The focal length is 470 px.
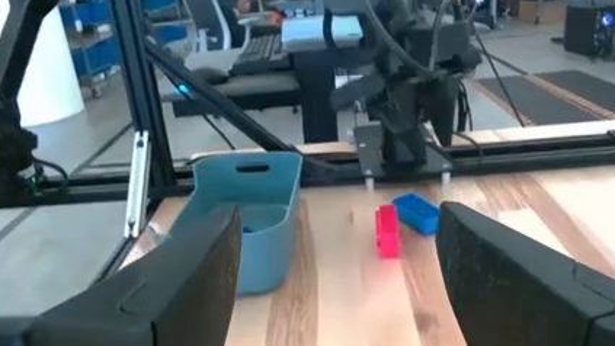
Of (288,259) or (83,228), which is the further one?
(83,228)

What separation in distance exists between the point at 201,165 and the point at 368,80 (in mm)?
257

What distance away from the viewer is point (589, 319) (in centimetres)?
6.0

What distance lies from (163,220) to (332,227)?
0.237 metres

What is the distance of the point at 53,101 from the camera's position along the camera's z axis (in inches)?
161.56

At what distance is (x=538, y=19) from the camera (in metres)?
4.852

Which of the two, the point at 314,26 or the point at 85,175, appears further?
the point at 314,26

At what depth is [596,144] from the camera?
0.721 m

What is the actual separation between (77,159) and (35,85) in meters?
1.146

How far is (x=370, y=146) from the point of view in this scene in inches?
29.95

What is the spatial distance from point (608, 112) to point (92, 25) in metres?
4.857

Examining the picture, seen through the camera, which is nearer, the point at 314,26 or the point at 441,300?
the point at 441,300

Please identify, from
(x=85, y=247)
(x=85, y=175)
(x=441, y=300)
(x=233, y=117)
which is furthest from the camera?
(x=85, y=247)

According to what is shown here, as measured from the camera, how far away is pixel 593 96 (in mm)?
3568

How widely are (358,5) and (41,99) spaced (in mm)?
4358

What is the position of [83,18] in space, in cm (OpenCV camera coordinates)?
(-237.1, -163.5, 477.1)

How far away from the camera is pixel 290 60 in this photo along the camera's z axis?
3.686 ft

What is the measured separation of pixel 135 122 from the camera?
0.662 metres

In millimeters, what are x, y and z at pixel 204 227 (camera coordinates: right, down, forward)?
(-20, 10, 90)

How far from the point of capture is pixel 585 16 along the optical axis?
460.0 cm

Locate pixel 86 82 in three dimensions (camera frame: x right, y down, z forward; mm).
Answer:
(-2379, -976, 4902)

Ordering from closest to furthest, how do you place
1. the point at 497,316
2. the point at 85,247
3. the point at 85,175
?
the point at 497,316, the point at 85,175, the point at 85,247

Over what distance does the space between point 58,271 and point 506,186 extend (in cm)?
205.2
